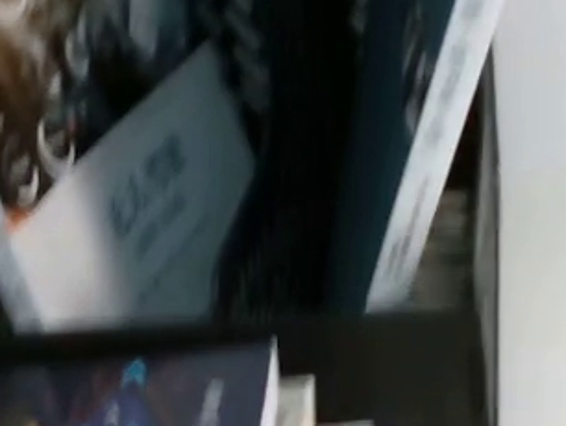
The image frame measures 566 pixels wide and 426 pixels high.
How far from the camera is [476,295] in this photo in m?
0.337

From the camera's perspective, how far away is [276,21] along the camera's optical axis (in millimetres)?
436

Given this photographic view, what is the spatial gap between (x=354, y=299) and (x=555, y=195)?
0.216 metres

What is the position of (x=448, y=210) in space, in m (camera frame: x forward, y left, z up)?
(0.571, -0.085, 0.002)

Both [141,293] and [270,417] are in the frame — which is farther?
[141,293]

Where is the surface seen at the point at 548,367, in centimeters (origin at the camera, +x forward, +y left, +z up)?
(45.0, -10.9, -6.3)

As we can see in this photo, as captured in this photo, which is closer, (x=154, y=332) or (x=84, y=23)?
(x=154, y=332)

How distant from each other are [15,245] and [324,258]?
0.157 metres

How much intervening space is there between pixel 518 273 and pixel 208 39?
18.0cm

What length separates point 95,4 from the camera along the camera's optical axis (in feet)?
1.436

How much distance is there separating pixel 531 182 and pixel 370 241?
0.763ft

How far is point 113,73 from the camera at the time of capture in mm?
448

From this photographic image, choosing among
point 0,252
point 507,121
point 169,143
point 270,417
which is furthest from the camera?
point 507,121

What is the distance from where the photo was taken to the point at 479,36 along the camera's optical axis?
0.314m

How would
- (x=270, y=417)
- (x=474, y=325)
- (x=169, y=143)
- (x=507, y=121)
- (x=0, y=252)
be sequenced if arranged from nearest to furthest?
(x=270, y=417) → (x=474, y=325) → (x=0, y=252) → (x=169, y=143) → (x=507, y=121)

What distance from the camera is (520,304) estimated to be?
1.620 feet

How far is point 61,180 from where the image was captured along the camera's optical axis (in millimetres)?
410

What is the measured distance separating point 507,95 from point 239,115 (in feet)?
0.458

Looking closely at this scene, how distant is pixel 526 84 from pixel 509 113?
0.061ft

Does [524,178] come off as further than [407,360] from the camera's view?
Yes

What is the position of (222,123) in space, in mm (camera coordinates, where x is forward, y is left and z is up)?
(539, 28, 42)

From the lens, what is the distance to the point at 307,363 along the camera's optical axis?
351 mm

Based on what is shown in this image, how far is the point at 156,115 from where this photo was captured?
0.479 metres
